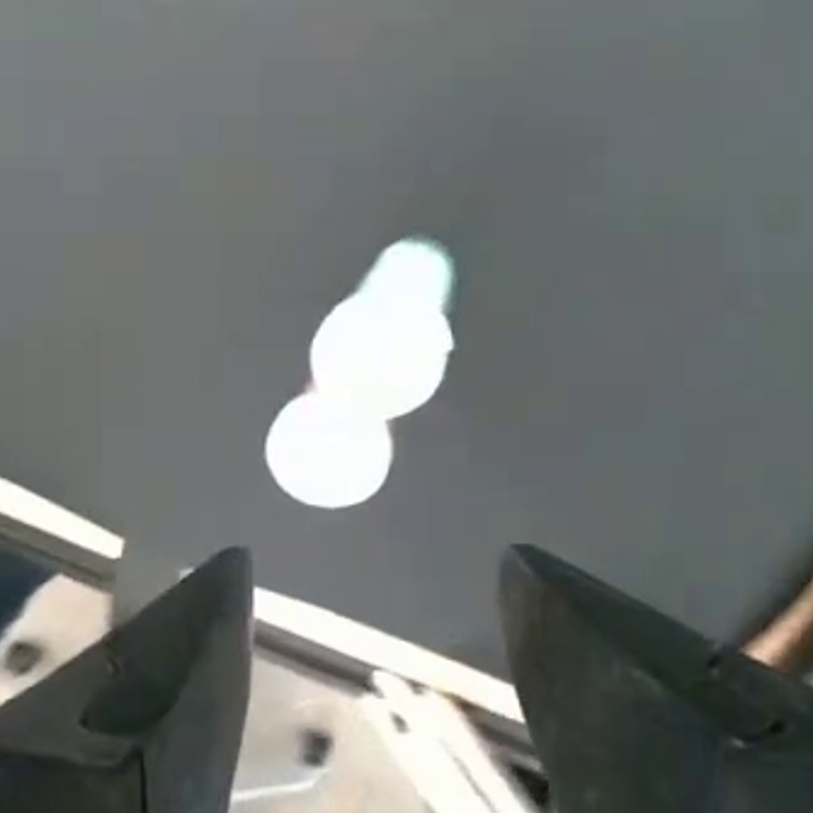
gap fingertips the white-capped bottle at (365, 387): 6.7 cm
